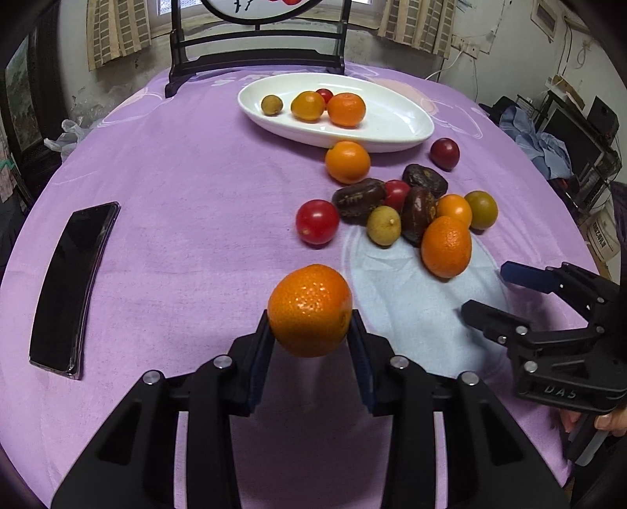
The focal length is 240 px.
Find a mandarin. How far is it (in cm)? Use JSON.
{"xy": [310, 309], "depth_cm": 9.3}
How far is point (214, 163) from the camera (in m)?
0.206
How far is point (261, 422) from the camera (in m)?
0.103
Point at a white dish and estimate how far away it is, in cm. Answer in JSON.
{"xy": [392, 125], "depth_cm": 28.0}
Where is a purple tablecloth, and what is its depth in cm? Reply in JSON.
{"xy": [176, 235], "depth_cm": 16.0}
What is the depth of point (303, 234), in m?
0.156
